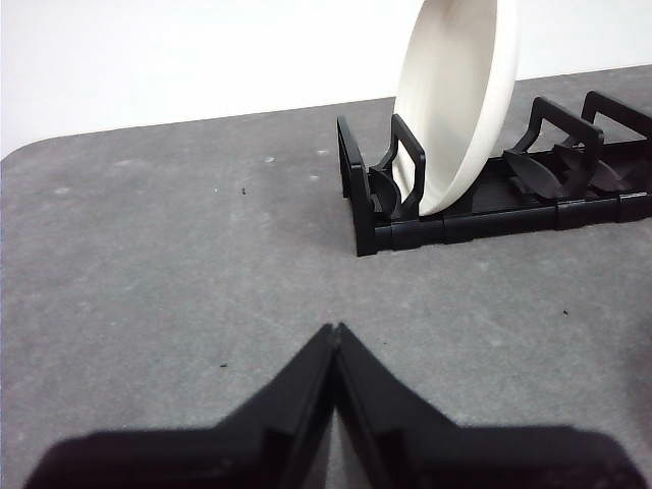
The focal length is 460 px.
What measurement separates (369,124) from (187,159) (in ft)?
0.810

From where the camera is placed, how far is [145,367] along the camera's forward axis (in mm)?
294

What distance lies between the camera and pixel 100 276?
15.08 inches

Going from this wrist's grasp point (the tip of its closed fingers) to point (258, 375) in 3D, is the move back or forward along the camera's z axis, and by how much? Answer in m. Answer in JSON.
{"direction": "forward", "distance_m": 0.157}

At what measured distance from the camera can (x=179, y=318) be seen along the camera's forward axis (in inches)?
13.00

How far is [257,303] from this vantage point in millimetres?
337

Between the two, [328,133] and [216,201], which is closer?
[216,201]

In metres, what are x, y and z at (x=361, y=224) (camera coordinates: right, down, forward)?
(0.022, -0.016, 0.363)

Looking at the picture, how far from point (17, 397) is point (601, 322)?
1.189 ft

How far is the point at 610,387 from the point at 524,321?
0.061 metres

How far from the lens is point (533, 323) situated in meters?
0.295

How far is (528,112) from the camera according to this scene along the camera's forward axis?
0.619m

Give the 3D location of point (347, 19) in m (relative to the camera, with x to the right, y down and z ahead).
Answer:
(0.021, -0.332, 0.683)

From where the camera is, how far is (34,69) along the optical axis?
0.676 metres

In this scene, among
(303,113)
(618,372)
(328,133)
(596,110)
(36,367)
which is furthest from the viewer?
(303,113)

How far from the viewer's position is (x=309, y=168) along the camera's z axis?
1.751 feet

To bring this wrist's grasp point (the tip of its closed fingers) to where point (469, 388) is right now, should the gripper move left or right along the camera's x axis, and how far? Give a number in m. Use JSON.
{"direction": "right", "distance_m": 0.074}

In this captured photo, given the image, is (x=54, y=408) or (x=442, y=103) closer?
(x=54, y=408)

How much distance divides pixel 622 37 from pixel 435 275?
645mm

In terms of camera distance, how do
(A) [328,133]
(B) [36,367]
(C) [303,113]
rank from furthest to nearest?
1. (C) [303,113]
2. (A) [328,133]
3. (B) [36,367]

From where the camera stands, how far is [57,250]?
426 millimetres

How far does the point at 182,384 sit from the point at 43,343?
0.118 meters

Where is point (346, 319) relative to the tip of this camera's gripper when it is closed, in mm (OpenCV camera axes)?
(8, 21, 191)

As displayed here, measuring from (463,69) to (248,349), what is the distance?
27.7cm

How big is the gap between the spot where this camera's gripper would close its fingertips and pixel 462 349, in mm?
180

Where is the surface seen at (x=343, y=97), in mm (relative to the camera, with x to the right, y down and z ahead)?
(16, -238, 743)

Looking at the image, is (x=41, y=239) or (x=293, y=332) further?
(x=41, y=239)
